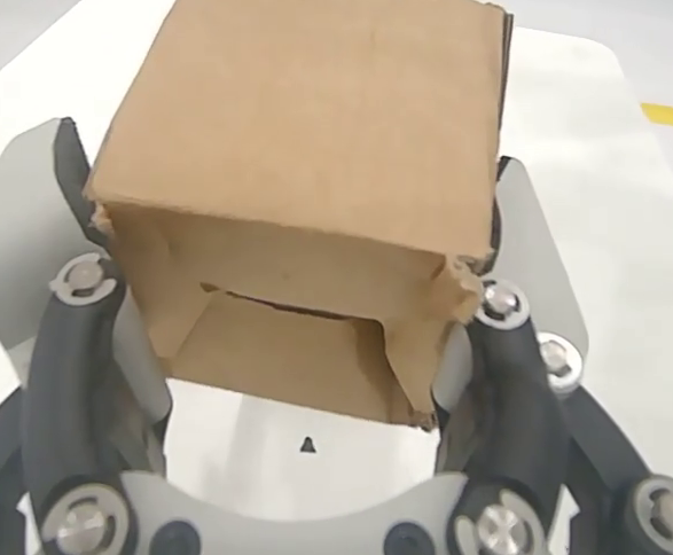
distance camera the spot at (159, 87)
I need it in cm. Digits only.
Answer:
10.1
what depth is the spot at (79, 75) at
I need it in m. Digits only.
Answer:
0.455
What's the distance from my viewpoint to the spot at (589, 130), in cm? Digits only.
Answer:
48.9
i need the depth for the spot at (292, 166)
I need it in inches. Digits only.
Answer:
3.6
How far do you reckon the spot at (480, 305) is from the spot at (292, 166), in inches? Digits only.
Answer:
1.5
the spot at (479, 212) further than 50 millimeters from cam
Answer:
Yes.
